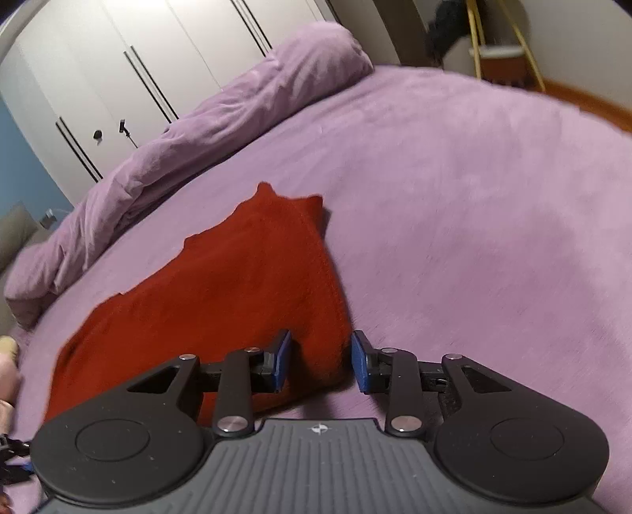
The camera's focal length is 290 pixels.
The bunched purple duvet @ (178,150) sits 0.65 m from the camera.
The surface at (93,182) lies at a distance from the bunched purple duvet @ (178,150) of about 1.91 m.
From the viewpoint of this photo, the surface at (426,95) is 0.38 m away.
